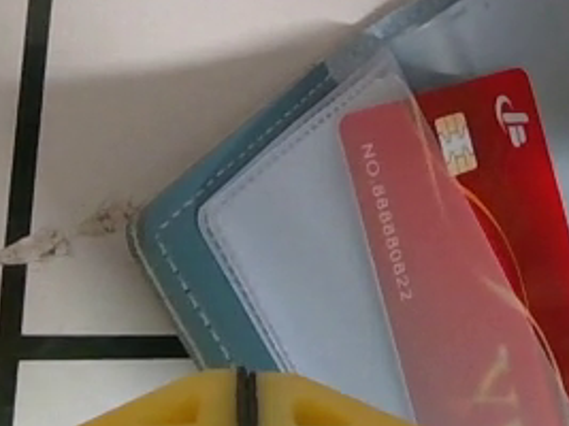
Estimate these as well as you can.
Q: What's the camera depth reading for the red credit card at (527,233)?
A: The depth is 16.1 cm.
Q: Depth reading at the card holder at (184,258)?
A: Maybe 13.8 cm.
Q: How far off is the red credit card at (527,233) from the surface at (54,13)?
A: Looks like 9.5 cm.
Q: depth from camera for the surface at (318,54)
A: Approximately 16.0 cm.
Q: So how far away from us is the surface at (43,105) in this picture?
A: Its depth is about 13.5 cm.
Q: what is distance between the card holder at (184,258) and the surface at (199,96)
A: Close to 3.0 cm.
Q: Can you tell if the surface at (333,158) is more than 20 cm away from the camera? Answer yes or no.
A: No.
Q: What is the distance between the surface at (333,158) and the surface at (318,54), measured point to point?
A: Somewhere around 2.4 cm.
